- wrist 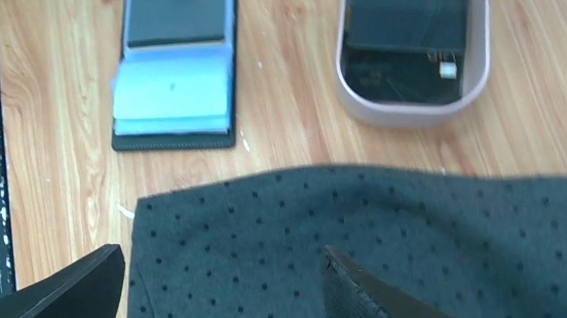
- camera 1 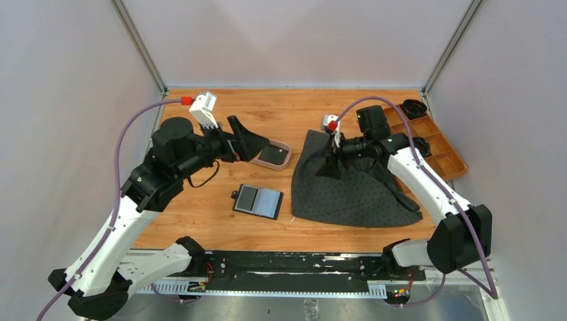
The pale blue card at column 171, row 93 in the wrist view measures 9.8 centimetres across.
